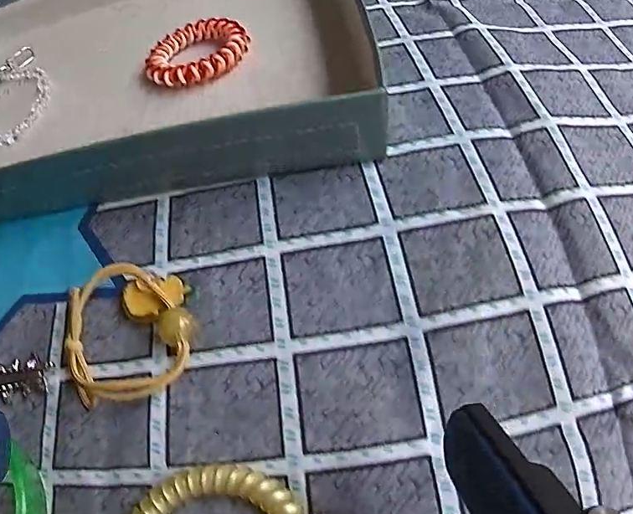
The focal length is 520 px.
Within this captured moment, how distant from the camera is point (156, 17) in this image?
0.300 meters

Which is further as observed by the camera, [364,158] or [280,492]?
[364,158]

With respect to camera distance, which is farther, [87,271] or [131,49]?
[131,49]

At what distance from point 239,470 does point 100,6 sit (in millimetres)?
338

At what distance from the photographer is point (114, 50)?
0.927ft

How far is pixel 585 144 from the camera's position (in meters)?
0.202

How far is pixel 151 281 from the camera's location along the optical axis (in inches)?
6.91

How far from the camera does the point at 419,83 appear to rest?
0.234 meters

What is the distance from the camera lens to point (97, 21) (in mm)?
311

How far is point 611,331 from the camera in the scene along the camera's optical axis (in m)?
0.156

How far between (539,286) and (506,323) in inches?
0.78

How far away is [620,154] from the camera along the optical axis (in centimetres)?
19.9

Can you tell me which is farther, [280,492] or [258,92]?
[258,92]

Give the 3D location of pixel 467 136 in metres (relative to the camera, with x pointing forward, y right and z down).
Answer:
(0.211, 0.066, -0.051)

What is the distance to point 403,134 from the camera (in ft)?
0.710

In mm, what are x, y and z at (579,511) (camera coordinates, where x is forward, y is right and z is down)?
(72, 47, 42)

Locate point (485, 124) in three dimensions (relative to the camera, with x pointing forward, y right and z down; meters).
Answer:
(0.214, 0.076, -0.058)

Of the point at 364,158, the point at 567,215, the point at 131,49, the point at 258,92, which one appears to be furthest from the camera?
the point at 131,49

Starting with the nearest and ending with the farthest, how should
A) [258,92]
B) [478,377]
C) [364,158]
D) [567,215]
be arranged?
1. [478,377]
2. [567,215]
3. [364,158]
4. [258,92]

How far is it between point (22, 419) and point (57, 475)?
2.8cm

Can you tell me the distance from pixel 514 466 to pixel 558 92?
194 mm

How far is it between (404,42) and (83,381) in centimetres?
22.2

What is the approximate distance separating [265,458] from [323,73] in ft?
0.586
